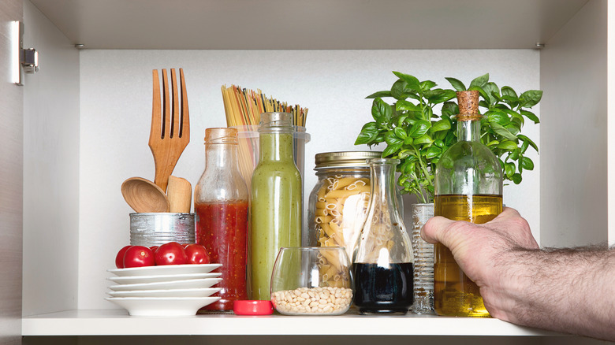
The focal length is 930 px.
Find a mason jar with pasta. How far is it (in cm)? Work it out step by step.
Pixel: (339, 206)
Opposite edges: (325, 285), (348, 151)
Apparent size = sqrt((348 - 325)^2 + (285 - 151)^2) = 136 px
Physical size: about 16.9 cm
Distance = focal length * physical size / apparent size = 930 * 16.9 / 136 = 115.6 cm
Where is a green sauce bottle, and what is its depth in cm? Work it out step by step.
Pixel: (273, 199)
Opposite edges: (266, 298), (280, 113)
Apparent size = sqrt((280 - 266)^2 + (298 - 113)^2) = 186 px
Physical size: about 22.7 cm
Distance = focal length * physical size / apparent size = 930 * 22.7 / 186 = 113.5 cm
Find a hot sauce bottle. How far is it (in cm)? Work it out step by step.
Pixel: (224, 214)
Opposite edges: (218, 129), (230, 309)
Apparent size = sqrt((230 - 218)^2 + (309 - 129)^2) = 180 px
Physical size: about 22.0 cm
Distance = focal length * physical size / apparent size = 930 * 22.0 / 180 = 113.7 cm
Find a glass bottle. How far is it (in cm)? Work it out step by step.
Pixel: (467, 204)
Opposite edges: (454, 314), (475, 90)
Apparent size = sqrt((475 - 454)^2 + (314 - 90)^2) = 225 px
Physical size: about 26.0 cm
Distance = focal length * physical size / apparent size = 930 * 26.0 / 225 = 107.5 cm
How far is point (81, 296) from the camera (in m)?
1.355
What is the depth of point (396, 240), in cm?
109.7
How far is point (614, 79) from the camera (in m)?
1.081
